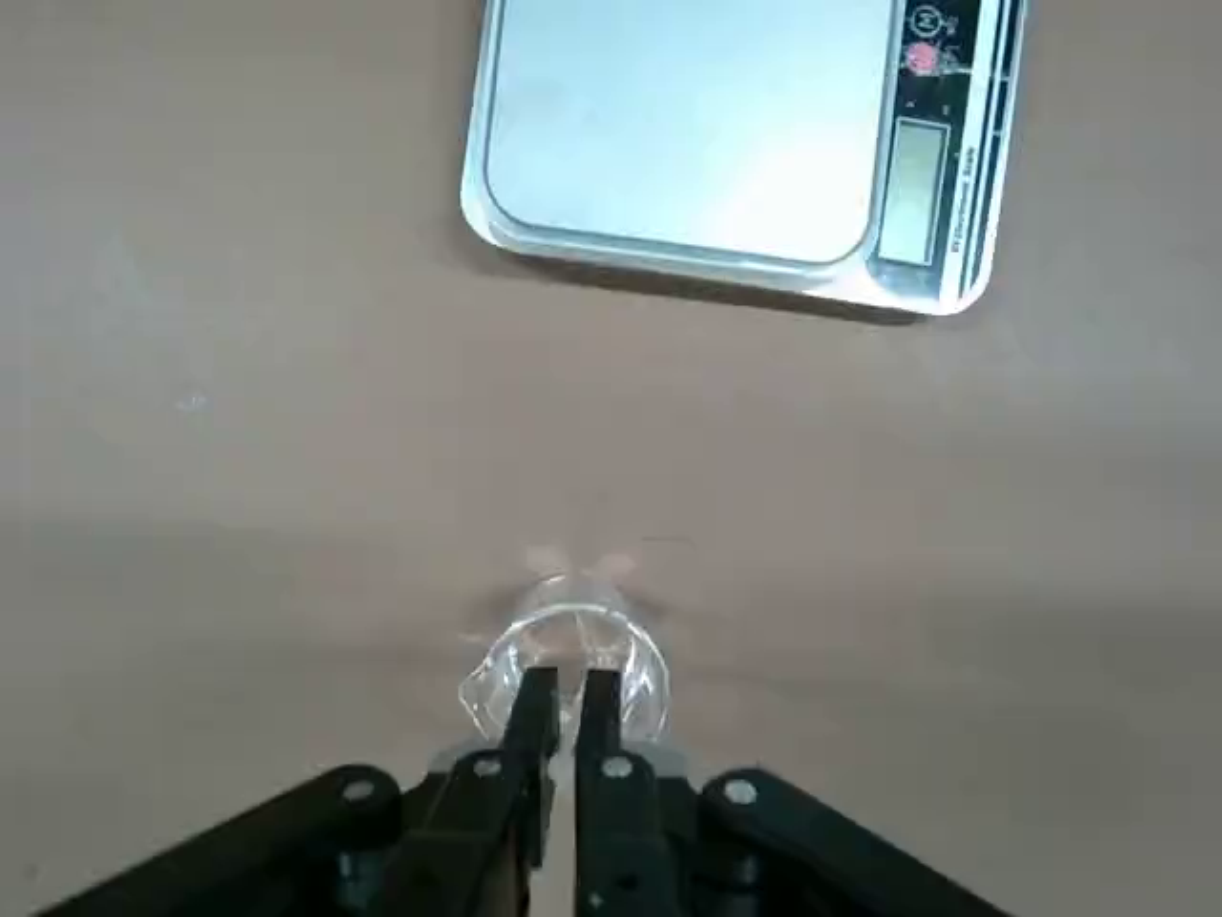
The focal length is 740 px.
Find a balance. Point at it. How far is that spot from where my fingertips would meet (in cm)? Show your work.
Where the fingertips would meet: pixel (575, 709), depth ≈ 15.6 cm
Balance: pixel (734, 142), depth ≈ 26.1 cm
Ahead = object depth - fingertip depth = 26.1 - 15.6 = 10.5 cm
Right of the fingertips ≈ 5.1 cm
Down from the fingertips ≈ -16.6 cm
Straight-line distance = sqrt(ahead^2 + right^2 + down^2) = sqrt(10.5^2 + 5.1^2 + (-16.6)^2) = 20.3 cm
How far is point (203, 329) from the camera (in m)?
0.29
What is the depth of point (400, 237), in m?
0.29
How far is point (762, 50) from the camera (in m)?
0.26
